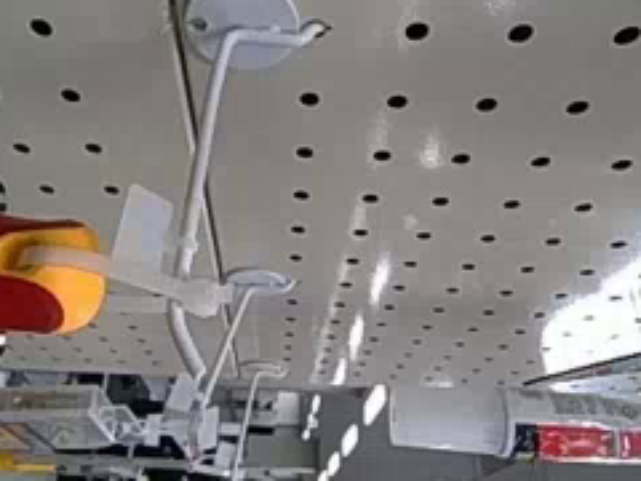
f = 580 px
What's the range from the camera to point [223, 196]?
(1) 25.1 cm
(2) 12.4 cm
(1) 25.1 cm
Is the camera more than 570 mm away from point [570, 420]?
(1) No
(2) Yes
(1) No
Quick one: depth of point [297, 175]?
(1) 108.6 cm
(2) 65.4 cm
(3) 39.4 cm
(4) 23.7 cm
(4) 23.7 cm
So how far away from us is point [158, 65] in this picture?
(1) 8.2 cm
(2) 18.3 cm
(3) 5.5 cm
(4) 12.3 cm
(2) 18.3 cm
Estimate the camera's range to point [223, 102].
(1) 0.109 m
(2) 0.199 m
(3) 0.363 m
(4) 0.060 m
(2) 0.199 m
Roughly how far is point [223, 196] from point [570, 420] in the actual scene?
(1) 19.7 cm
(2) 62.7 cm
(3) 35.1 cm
(1) 19.7 cm
